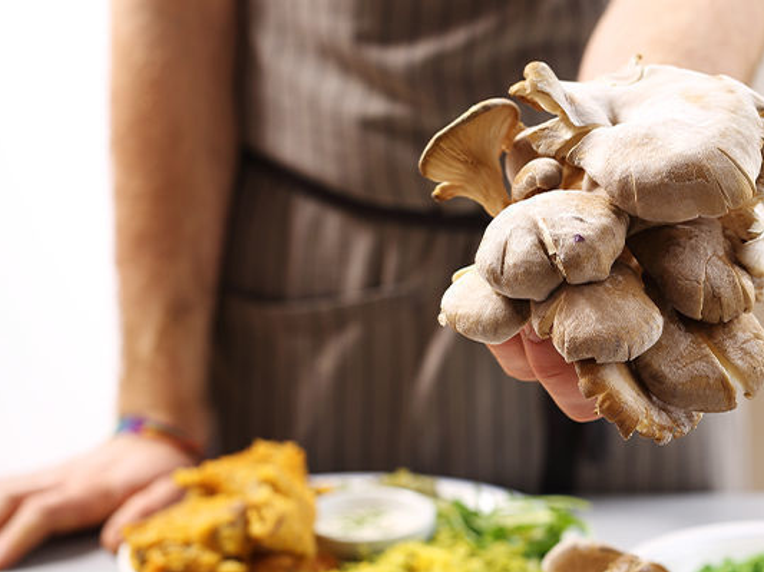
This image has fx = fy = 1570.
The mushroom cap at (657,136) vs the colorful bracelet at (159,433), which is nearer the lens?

the mushroom cap

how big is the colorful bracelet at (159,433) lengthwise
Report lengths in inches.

2.5 in

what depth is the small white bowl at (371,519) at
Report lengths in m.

1.035 m

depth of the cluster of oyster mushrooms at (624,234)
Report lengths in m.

0.650 m

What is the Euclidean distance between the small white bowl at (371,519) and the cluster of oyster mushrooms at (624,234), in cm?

44.9 cm

